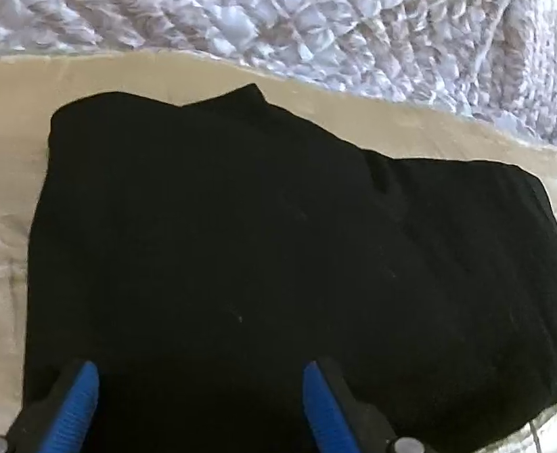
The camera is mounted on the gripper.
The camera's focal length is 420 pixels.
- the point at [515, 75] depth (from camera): 22.3 inches.
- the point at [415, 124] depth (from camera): 14.9 inches.
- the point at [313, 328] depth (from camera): 6.1 inches.
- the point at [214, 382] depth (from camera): 5.0 inches.
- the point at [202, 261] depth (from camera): 6.1 inches.
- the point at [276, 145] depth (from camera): 8.8 inches.
